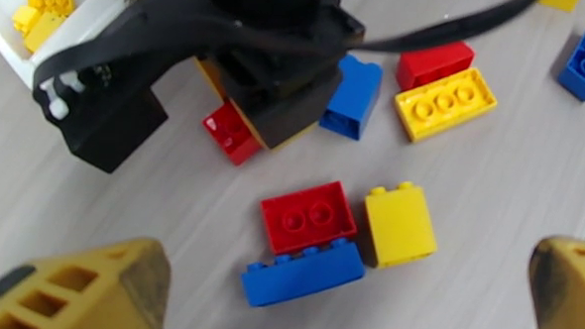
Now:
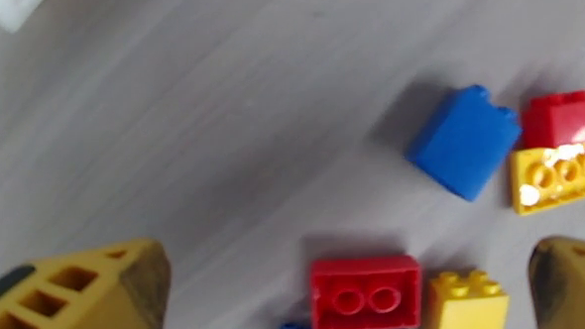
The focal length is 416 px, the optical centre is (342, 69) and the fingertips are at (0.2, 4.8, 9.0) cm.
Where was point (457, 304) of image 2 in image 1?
[377, 197]
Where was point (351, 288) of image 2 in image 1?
[294, 212]
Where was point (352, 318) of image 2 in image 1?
[299, 234]
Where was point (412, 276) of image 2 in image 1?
[340, 192]
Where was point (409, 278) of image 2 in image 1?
[338, 194]
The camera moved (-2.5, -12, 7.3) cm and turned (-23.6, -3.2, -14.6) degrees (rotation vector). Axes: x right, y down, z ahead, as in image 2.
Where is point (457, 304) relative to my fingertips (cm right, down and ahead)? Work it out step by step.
In image 1: (377, 197)
Lens distortion: too large to triangulate
Depth by eye ≈ 15.2 cm
Right of the camera ≈ 5.0 cm
Down from the camera ≈ 10.2 cm
Offset = (right, down, depth) − fingertips = (5.0, 10.2, 15.2) − (0.2, 4.8, 9.0) = (4.8, 5.4, 6.2) cm
Would closing now pinch that exact spot? no
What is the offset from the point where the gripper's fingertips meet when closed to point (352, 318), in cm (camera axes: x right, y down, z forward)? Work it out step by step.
In image 1: (299, 234)
Lens distortion: too large to triangulate
Depth by eye ≈ 16.3 cm
Right of the camera ≈ 0.5 cm
Down from the camera ≈ 11.4 cm
Offset = (right, down, depth) − fingertips = (0.5, 11.4, 16.3) − (0.2, 4.8, 9.0) = (0.3, 6.6, 7.3) cm
Would closing now pinch that exact spot? no
